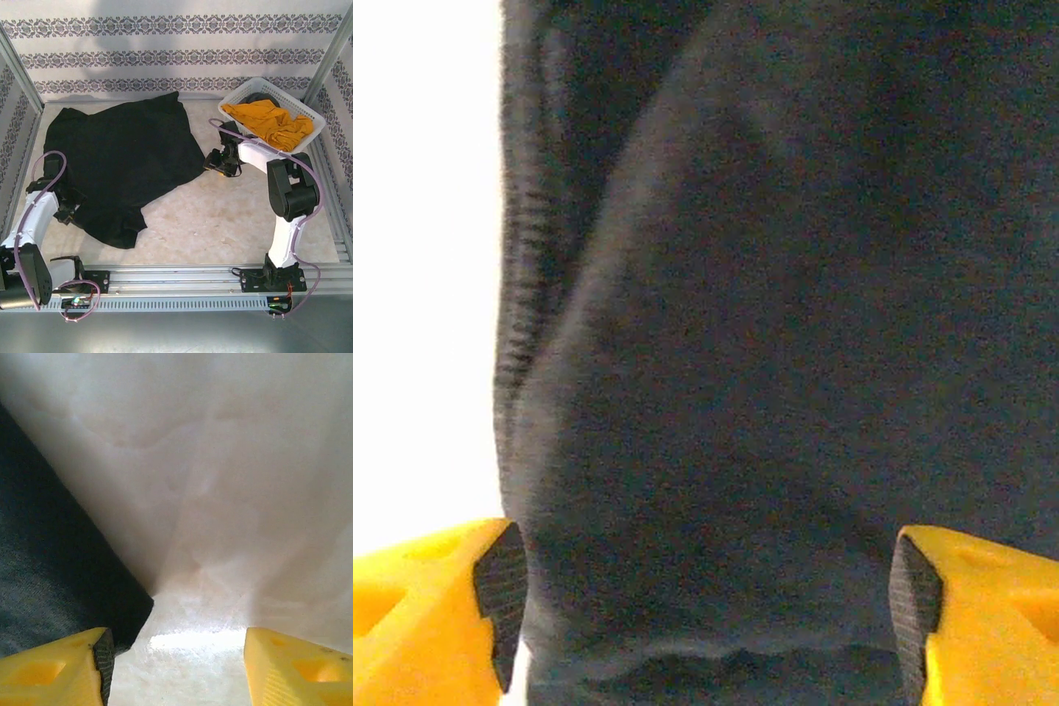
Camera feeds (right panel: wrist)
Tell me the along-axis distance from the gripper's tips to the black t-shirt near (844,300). 5.7 centimetres
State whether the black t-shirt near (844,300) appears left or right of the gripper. right
